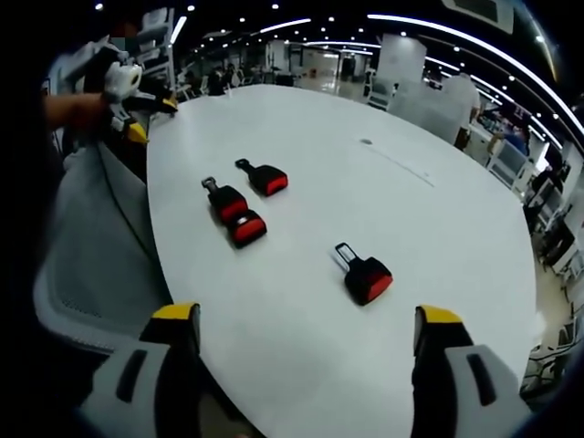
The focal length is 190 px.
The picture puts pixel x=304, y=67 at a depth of 389 centimetres.
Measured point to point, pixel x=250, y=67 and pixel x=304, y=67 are 142 centimetres apart.
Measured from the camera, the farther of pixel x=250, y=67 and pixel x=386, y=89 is pixel x=250, y=67.
